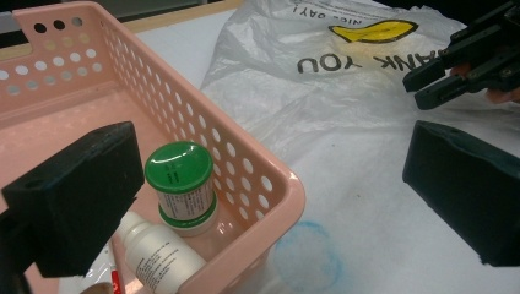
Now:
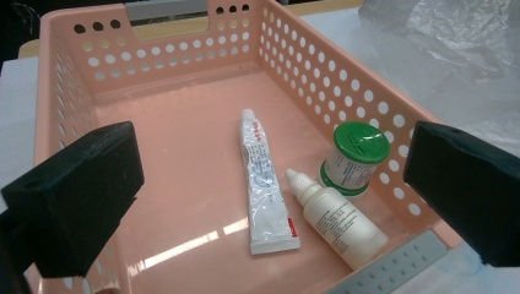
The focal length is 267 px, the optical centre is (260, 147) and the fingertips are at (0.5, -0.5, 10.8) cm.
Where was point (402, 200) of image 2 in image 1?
[250, 207]
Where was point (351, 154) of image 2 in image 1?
[160, 187]
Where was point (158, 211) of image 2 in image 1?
out of view
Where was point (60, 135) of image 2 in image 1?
out of view
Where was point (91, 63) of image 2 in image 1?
out of view
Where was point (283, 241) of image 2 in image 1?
out of view
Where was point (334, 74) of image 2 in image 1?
[162, 88]
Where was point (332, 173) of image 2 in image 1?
[163, 206]
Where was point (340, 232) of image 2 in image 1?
[155, 283]
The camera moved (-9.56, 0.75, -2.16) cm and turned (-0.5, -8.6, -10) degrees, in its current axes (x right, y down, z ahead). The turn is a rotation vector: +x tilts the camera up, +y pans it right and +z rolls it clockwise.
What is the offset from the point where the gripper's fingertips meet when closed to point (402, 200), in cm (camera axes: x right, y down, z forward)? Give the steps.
Match in image 1: (250, 207)
Lens distortion: small
Corrected for the turn = (250, 207) rotated by (0.5, 8.6, 10) degrees = (280, 206)
Disparity in x = 280 - 402 = -122 px
Pixels from centre = 280 - 260 = 20 px
Depth = (focal length * move right - pixels from centre * move ahead) / disparity = (267 * (-9.56) - 20 * (-2.16)) / (-122) = (-2552.52 - (-43.2)) / (-122) = -2509.32 / (-122) = 20.6 cm
Right of the camera = (x - centre x) * depth / focal length = (402 - 260) * 20.6 / 267 = 11.0 cm
Down from the camera = (y - centre y) * depth / focal length = (200 - 147) * 20.6 / 267 = 4.1 cm
From the fingertips = (right, down, depth) - fingertips = (11.0, 4.1, 20.6) - (0.5, -0.5, 10.8) = (10.5, 4.6, 9.8) cm
Would closing now pinch that exact spot? no
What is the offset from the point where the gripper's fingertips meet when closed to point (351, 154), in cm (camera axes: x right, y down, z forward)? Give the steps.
Match in image 1: (160, 187)
Lens distortion: small
Corrected for the turn = (160, 187) rotated by (0.5, 8.6, 10) degrees = (199, 169)
Disparity in x = 199 - 351 = -152 px
Pixels from centre = 199 - 260 = -61 px
Depth = (focal length * move right - pixels from centre * move ahead) / disparity = (267 * (-9.56) - (-61) * (-2.16)) / (-152) = (-2552.52 - 131.76) / (-152) = -2684.28 / (-152) = 17.7 cm
Right of the camera = (x - centre x) * depth / focal length = (351 - 260) * 17.7 / 267 = 6.0 cm
Down from the camera = (y - centre y) * depth / focal length = (154 - 147) * 17.7 / 267 = 0.5 cm
From the fingertips = (right, down, depth) - fingertips = (6.0, 0.5, 17.7) - (0.5, -0.5, 10.8) = (5.5, 1.0, 6.9) cm
Would closing now pinch that exact spot? no
